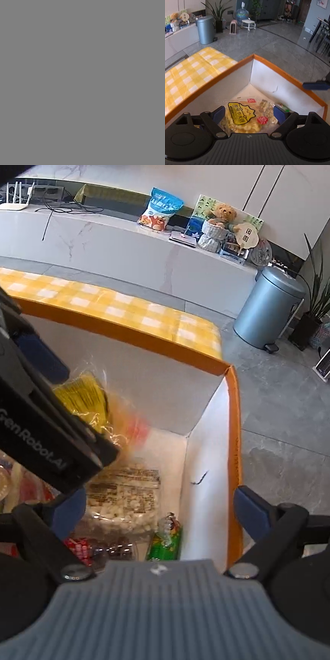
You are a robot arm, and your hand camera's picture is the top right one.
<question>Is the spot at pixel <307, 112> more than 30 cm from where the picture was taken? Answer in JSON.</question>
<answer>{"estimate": false}</answer>
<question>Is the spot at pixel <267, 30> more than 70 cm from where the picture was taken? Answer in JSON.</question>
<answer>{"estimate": true}</answer>
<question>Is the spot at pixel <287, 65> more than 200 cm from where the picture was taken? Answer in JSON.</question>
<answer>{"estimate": false}</answer>
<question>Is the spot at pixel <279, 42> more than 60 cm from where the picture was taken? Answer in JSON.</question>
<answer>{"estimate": true}</answer>
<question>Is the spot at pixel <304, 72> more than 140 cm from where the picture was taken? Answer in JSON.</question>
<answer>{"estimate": false}</answer>
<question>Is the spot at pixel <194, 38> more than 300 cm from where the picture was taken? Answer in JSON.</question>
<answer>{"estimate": false}</answer>
